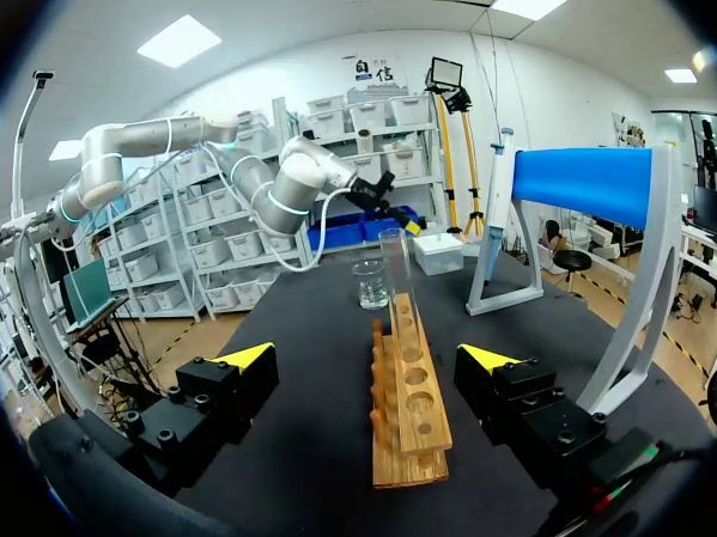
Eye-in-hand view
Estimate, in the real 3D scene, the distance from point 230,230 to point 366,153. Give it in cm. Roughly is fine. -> 169
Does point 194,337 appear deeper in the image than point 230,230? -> no
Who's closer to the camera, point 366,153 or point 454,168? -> point 366,153
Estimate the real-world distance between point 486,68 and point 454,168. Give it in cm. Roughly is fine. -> 129
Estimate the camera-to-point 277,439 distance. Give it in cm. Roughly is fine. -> 24
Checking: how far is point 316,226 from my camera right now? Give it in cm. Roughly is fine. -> 215
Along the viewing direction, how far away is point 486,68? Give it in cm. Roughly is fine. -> 178
